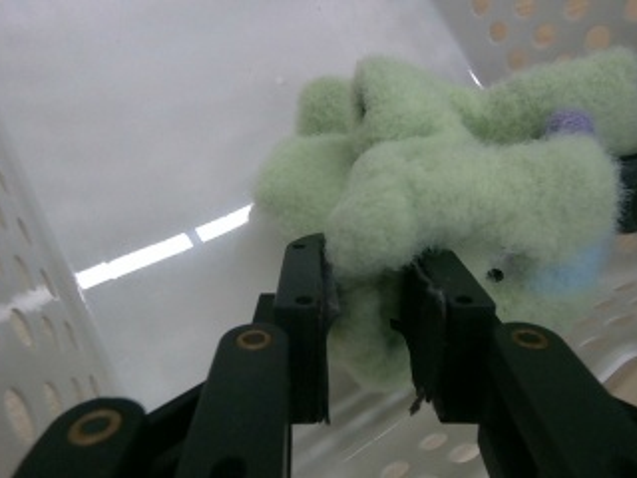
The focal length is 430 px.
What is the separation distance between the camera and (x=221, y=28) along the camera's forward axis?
0.567 feet

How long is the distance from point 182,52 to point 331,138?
0.094 m

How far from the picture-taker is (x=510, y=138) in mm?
101

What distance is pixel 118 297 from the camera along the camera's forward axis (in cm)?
13.7

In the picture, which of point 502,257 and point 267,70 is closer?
point 502,257

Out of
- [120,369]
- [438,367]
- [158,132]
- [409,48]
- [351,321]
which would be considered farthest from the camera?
[409,48]

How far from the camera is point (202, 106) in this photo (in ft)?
0.530

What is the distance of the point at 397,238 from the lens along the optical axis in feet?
0.257

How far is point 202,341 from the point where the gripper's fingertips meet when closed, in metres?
0.062

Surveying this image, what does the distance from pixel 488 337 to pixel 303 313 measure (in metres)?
0.029

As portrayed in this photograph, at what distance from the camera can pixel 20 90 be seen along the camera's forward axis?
5.69 inches

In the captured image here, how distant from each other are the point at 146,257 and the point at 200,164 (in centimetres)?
3.8

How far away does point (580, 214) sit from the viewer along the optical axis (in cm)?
8.2

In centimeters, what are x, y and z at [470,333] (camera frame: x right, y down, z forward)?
(2.4, 1.5, 6.7)

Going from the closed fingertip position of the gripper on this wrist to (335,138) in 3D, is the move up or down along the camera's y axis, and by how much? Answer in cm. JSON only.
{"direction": "up", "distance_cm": 3.2}

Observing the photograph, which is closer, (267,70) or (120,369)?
(120,369)

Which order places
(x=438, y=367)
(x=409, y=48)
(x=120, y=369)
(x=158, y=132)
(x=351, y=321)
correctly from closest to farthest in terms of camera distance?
(x=438, y=367) < (x=351, y=321) < (x=120, y=369) < (x=158, y=132) < (x=409, y=48)

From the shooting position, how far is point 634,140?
9.8cm

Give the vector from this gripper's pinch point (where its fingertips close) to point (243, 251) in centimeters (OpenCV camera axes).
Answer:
(-3.9, -0.3, 3.9)

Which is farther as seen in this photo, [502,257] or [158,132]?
[158,132]

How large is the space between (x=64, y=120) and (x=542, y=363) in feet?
0.511

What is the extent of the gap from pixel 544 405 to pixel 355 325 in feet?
0.150

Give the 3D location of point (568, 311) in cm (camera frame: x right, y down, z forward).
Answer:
(5.7, 1.7, 9.7)

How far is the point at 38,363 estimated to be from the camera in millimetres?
83

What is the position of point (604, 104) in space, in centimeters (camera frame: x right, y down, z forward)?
(6.5, -3.1, 9.6)

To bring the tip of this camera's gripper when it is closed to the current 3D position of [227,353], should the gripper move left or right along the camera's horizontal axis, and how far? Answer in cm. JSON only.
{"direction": "left", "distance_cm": 2.6}

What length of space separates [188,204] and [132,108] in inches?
1.57
